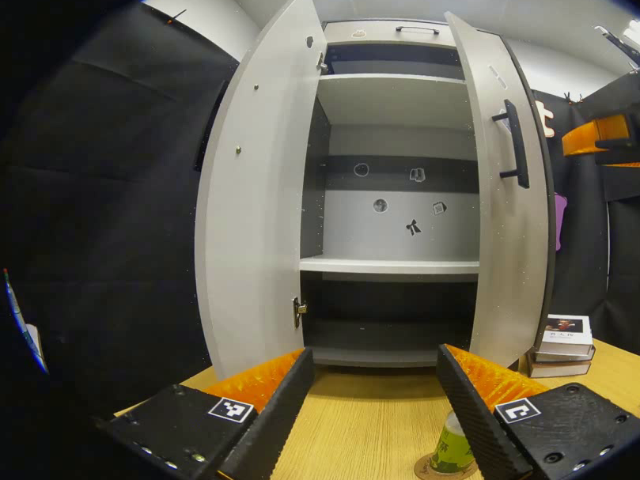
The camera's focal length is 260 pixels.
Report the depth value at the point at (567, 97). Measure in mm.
623 millimeters or so.
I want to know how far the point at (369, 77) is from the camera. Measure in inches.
It's about 16.9 inches away.
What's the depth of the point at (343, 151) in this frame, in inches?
The depth is 26.7 inches.
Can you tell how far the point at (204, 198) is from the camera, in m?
It's about 0.184 meters away.
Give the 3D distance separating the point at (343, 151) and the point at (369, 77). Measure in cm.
Best guess: 27.2 centimeters.
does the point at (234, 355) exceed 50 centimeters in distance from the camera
no
